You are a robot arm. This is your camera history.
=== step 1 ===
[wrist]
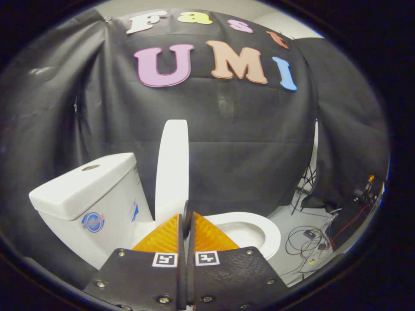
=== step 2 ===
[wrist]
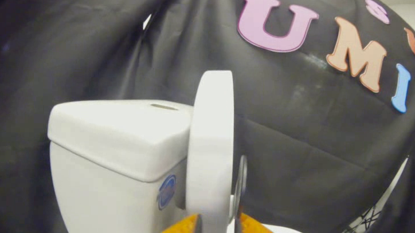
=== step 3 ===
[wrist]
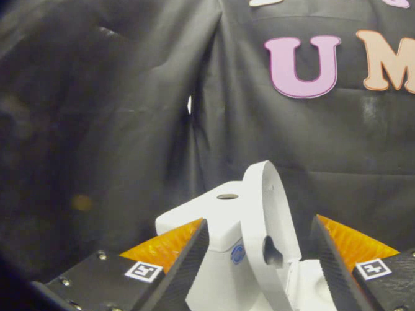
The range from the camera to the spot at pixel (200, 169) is 30.0in.
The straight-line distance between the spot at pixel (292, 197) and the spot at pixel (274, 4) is 41.3in.
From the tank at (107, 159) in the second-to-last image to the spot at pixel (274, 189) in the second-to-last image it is 28.4in.
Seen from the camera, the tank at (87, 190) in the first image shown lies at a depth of 5.8in.
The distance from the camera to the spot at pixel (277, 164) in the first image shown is 31.4in.
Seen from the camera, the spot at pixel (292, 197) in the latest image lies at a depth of 29.1in.
